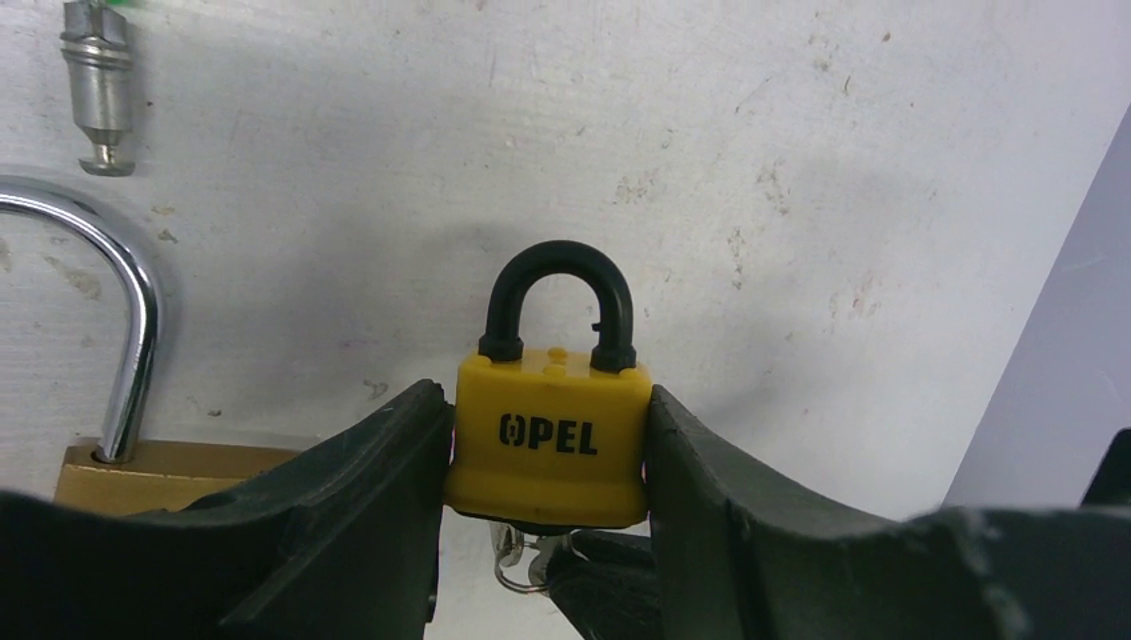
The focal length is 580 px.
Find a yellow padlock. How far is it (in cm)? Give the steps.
Position in the image: (551, 403)
Edges: (544, 530), (554, 242)
Apparent size = √((554 − 544)² + (530 − 242)²) = 288 px
Physical size ≈ 6.4 cm
Depth = focal length × physical size / apparent size = 580 × 6.4 / 288 = 12.9 cm
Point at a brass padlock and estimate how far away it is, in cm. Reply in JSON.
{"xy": [123, 476], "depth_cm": 13.8}
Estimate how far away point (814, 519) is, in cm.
6.5
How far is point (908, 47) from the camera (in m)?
0.259
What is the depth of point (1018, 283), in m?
0.421
